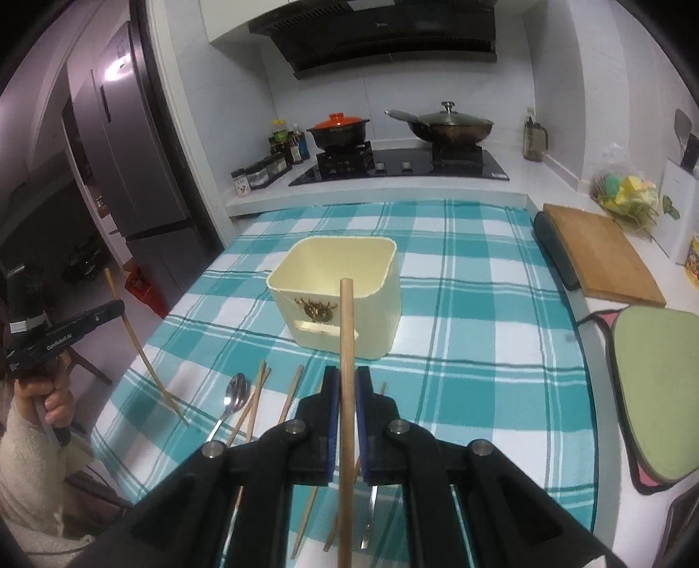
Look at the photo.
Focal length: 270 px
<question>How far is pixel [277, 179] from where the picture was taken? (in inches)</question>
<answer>40.0in</answer>
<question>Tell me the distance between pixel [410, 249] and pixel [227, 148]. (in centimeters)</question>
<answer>84.0cm</answer>
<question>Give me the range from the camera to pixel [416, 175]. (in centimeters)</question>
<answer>74.3cm</answer>
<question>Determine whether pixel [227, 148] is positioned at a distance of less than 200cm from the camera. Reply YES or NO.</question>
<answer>YES</answer>
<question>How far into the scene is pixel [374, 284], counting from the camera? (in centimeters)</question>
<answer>43.6cm</answer>
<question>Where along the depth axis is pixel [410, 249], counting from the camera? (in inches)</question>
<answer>21.7in</answer>
